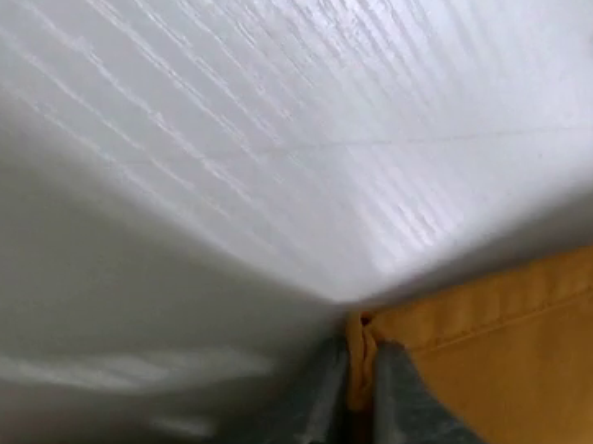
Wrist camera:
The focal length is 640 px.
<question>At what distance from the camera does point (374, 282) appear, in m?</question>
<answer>Around 0.139 m</answer>
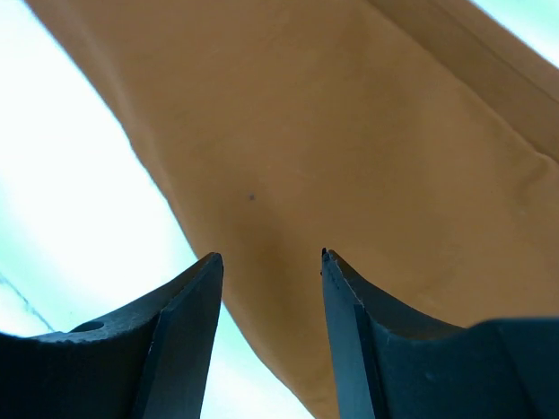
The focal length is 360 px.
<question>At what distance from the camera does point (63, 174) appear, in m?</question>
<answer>Around 0.322 m</answer>
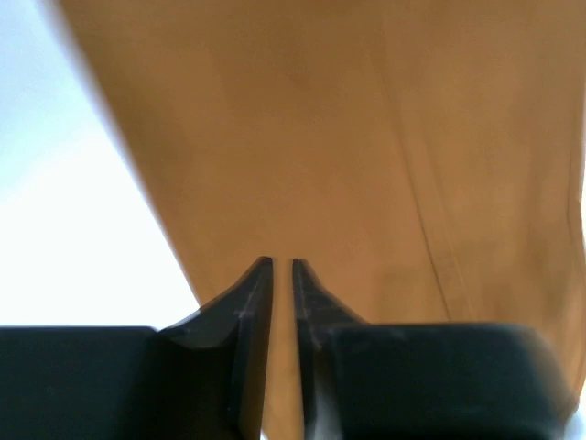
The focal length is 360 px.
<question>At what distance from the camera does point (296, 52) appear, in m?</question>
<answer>Around 0.211 m</answer>
